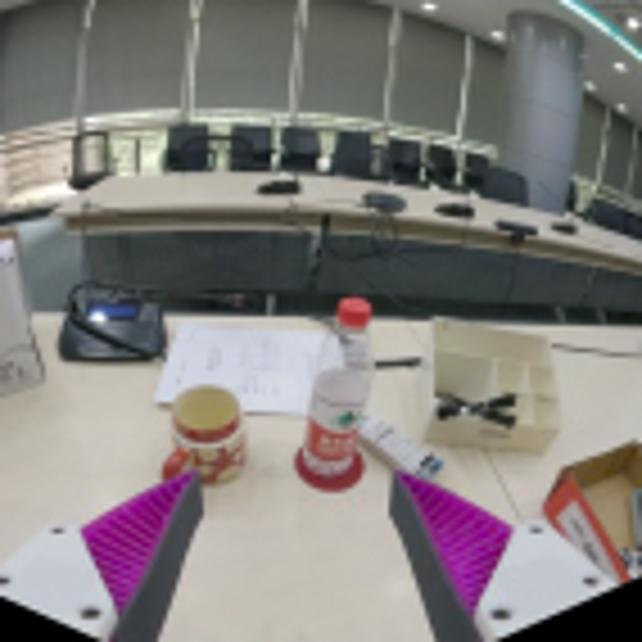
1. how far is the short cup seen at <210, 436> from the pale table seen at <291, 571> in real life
0.171 m
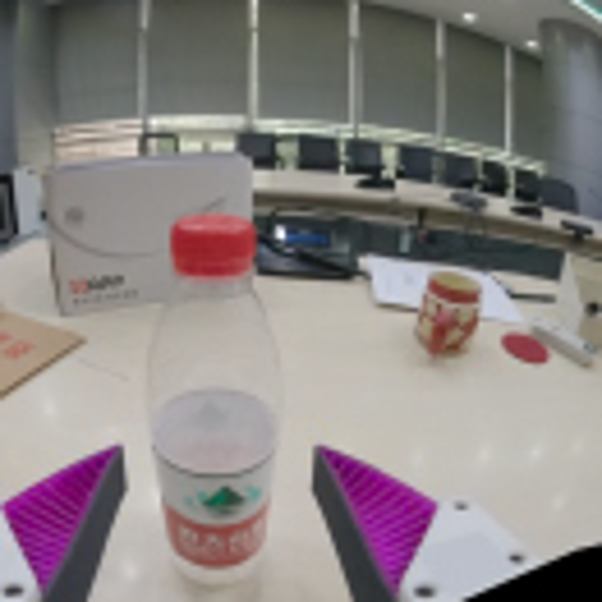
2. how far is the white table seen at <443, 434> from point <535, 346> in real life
0.308 m
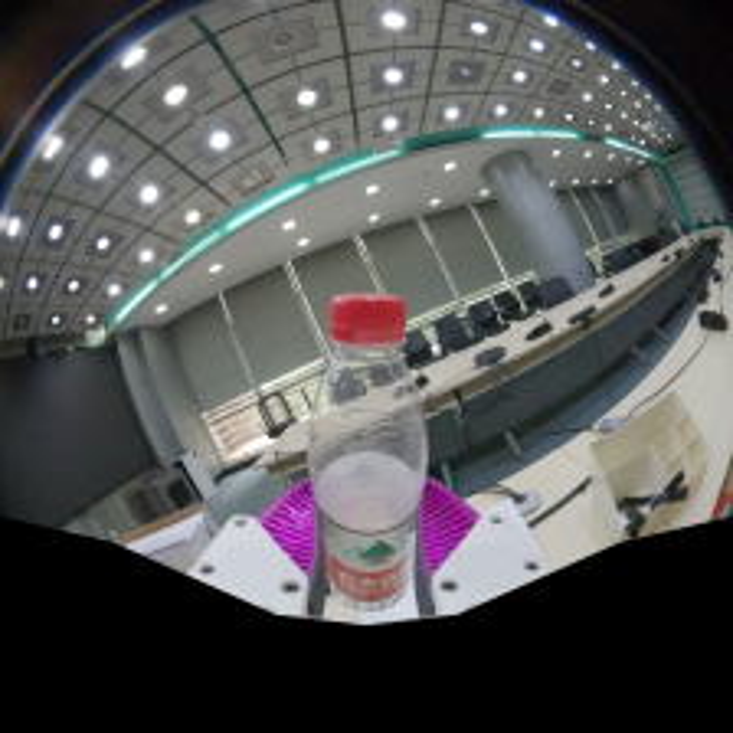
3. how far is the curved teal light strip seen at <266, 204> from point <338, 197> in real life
0.976 m
